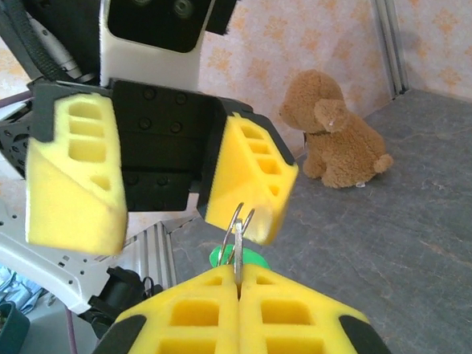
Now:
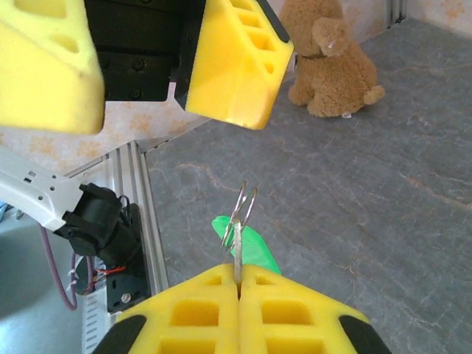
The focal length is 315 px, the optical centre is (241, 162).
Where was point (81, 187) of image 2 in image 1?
[108, 271]
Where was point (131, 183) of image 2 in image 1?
[156, 264]
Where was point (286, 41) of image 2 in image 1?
moved
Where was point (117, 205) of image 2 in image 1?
[140, 289]
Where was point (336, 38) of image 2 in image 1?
[335, 116]
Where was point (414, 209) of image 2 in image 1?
[440, 278]
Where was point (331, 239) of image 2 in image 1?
hidden
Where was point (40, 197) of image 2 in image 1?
[70, 281]
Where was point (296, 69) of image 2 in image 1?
[306, 145]
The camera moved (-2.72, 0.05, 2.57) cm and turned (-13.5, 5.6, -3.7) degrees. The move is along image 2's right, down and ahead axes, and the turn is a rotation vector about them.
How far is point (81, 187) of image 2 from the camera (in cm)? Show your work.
Match in image 1: (108, 271)
Lens distortion: small
Without the rotation = (108, 271) rotated by (13.5, -5.6, 3.7) degrees = (73, 186)
Shift in x = 73 − 81 = -8 px, too small to triangulate
Estimated depth ≈ 44.4 cm
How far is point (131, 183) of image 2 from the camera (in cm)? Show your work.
Match in image 1: (156, 264)
Lens distortion: small
Without the rotation = (156, 264) rotated by (13.5, -5.6, 3.7) degrees = (123, 182)
Shift in x = 123 − 131 = -8 px, too small to triangulate
Estimated depth ≈ 66.7 cm
